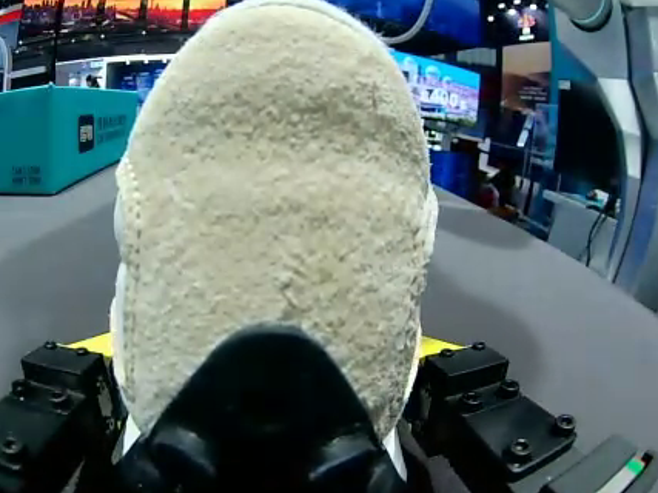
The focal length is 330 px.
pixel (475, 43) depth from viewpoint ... 2.5 m
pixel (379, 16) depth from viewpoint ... 2.1 m
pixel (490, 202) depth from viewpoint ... 3.4 m
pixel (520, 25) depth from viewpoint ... 3.0 m
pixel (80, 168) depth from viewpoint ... 0.4 m
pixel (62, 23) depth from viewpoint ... 3.0 m
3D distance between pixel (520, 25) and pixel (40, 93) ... 4.8 m
